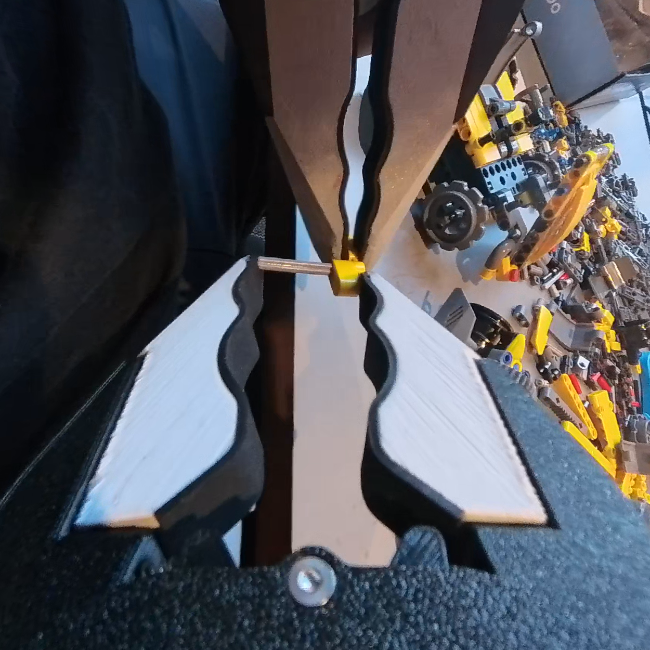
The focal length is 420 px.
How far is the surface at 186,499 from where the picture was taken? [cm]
roughly 6.5 cm

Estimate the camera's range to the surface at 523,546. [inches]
roughly 2.4 in

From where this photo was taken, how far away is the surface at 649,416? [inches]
roughly 14.9 in

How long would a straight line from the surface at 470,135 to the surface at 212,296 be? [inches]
roughly 7.7 in

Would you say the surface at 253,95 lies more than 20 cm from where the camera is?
yes

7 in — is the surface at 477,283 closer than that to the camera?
no

